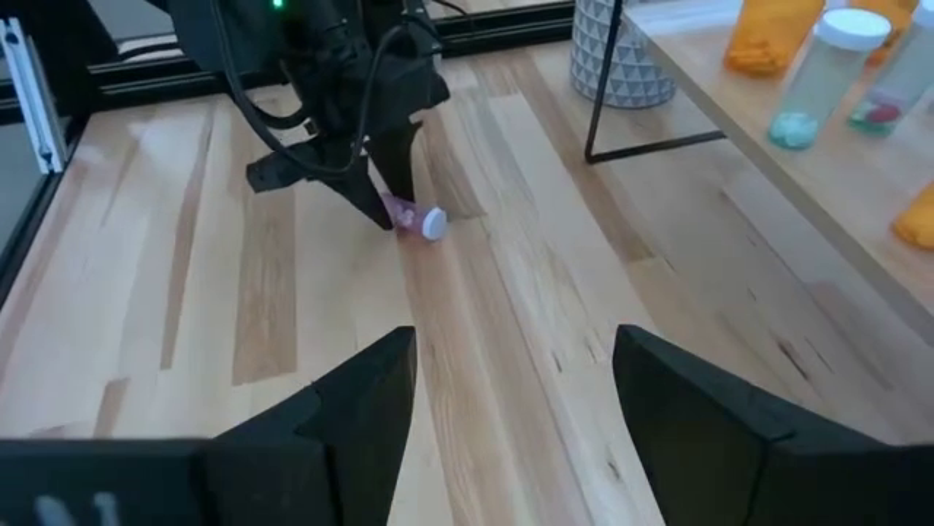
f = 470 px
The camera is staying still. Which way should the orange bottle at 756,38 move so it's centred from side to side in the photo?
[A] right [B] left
[B]

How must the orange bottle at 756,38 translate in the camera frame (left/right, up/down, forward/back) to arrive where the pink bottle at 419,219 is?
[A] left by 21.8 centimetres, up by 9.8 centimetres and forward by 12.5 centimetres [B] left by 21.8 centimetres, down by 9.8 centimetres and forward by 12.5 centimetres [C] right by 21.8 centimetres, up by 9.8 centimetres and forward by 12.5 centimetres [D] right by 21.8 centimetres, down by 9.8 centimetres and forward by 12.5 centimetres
[B]

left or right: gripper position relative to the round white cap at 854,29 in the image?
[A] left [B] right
[A]

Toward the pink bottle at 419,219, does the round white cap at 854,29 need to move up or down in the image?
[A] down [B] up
[A]

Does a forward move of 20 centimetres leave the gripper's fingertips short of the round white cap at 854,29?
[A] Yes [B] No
[B]

